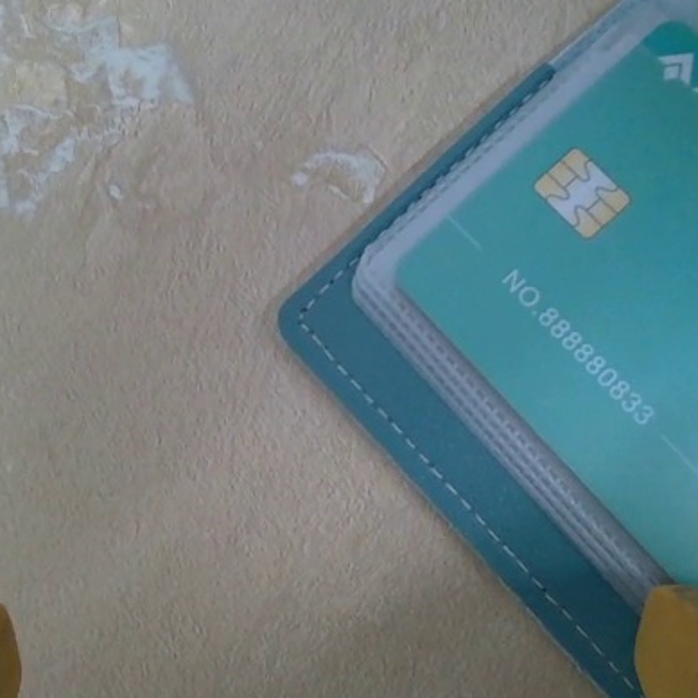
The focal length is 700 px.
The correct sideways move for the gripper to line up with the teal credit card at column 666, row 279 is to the right.
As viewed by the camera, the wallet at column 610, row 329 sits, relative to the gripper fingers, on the right.
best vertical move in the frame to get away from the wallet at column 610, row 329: down
